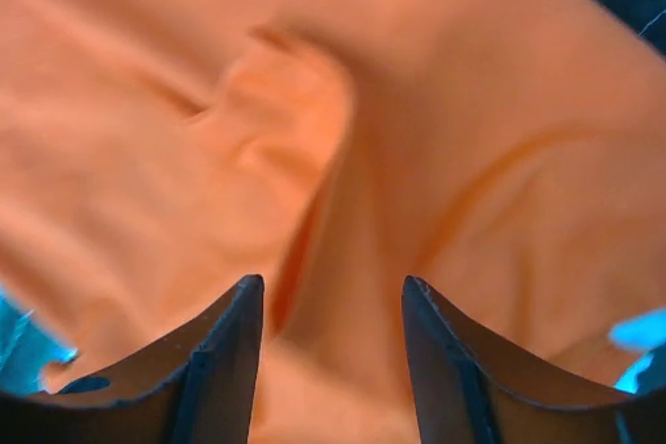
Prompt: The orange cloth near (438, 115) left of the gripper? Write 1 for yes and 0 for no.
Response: 0

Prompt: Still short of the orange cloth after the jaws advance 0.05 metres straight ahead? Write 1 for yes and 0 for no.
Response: 1

